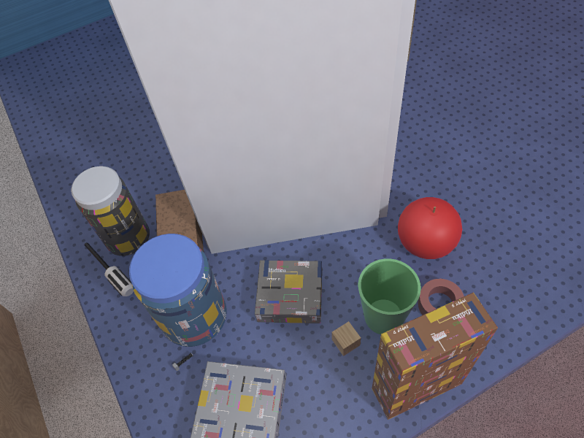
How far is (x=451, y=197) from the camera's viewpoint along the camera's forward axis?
0.75m

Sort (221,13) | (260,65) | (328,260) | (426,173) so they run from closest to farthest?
1. (221,13)
2. (260,65)
3. (328,260)
4. (426,173)

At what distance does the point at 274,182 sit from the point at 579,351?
3.699 feet

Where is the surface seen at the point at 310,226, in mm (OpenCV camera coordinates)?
(24, 10, 714)

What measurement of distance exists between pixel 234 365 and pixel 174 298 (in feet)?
0.39

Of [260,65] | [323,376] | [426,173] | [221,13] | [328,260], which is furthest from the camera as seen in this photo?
[426,173]

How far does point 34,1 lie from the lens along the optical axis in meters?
0.95

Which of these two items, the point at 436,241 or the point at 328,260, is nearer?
the point at 436,241

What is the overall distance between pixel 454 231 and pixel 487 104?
0.956ft

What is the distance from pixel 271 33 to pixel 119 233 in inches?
14.03

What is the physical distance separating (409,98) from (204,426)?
57.2 cm

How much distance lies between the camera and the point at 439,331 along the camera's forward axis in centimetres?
47.4

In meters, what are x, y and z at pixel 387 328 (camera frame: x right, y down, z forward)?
(0.110, 0.125, 0.624)

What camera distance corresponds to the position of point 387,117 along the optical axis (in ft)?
1.85

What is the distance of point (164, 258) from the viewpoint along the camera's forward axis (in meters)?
0.57

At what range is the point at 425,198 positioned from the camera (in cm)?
67.6

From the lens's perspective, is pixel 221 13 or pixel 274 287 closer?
pixel 221 13

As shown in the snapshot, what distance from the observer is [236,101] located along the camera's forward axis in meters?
0.51

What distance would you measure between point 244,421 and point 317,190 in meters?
0.27

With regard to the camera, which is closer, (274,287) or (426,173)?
(274,287)

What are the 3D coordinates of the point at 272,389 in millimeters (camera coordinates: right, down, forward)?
(-21, 188, 599)

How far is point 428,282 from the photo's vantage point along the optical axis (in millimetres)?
664

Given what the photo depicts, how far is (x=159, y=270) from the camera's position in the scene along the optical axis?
56.5cm
